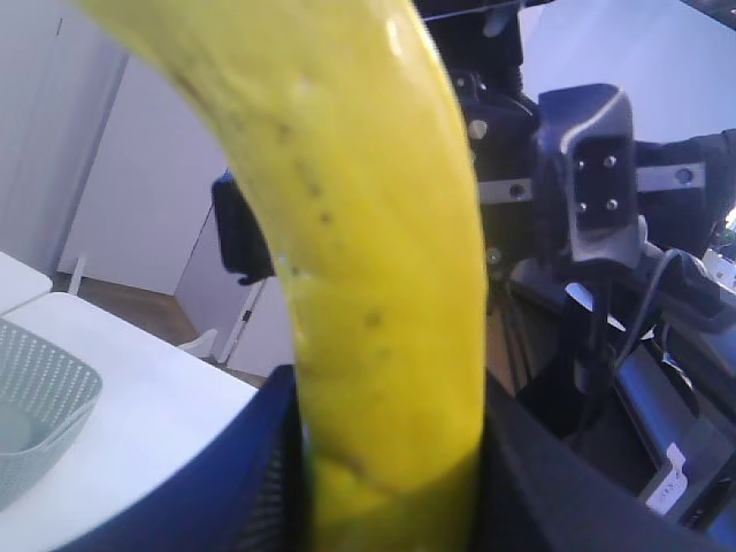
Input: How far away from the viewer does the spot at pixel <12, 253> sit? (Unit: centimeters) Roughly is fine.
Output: It's roughly 170 centimeters from the lens.
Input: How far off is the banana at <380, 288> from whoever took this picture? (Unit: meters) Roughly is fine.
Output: Depth: 0.08 meters.
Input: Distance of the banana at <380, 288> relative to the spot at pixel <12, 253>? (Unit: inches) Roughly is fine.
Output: It's about 76 inches.
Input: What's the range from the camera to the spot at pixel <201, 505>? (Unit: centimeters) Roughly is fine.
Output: The depth is 7 centimeters.
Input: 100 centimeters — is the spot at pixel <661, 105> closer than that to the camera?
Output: No.
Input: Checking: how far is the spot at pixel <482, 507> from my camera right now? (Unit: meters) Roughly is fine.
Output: The spot at pixel <482, 507> sits about 0.10 meters away.
